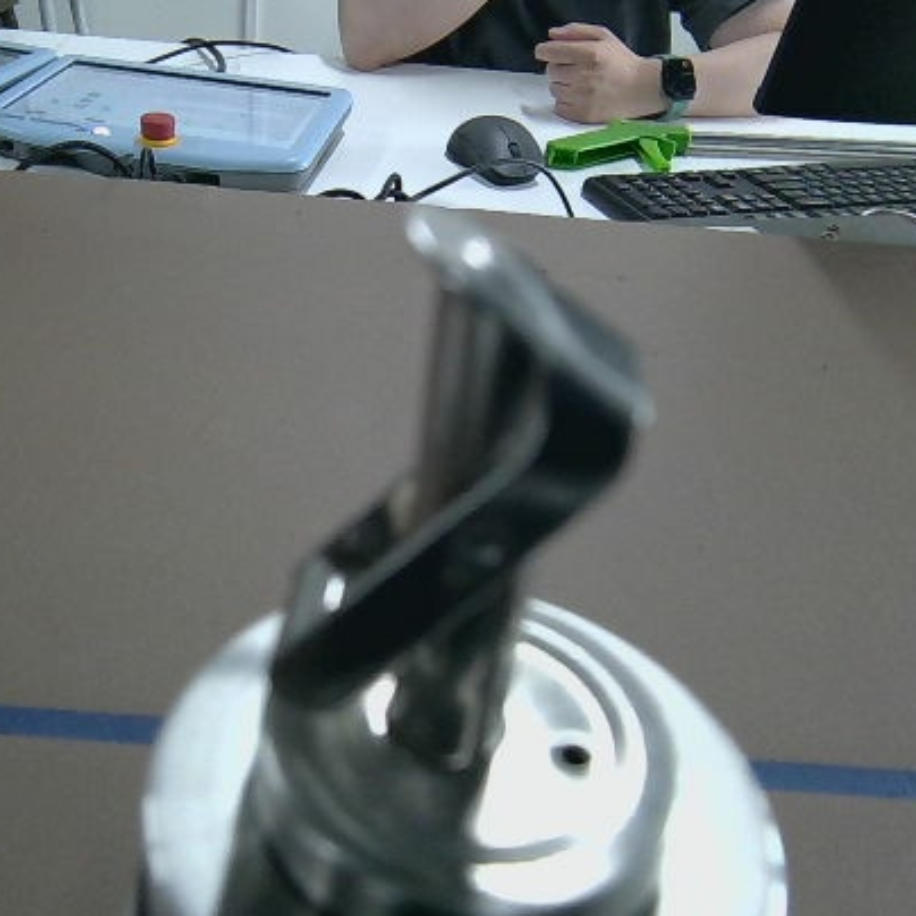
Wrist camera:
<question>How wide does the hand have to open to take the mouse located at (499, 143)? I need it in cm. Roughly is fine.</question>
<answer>Looks like 9 centimetres.</answer>
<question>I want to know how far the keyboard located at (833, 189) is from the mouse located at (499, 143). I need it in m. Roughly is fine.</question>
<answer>They're about 0.30 metres apart.</answer>
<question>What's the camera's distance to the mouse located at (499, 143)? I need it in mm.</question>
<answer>Looks like 949 millimetres.</answer>
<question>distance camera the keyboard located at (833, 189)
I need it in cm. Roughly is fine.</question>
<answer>93 centimetres or so.</answer>
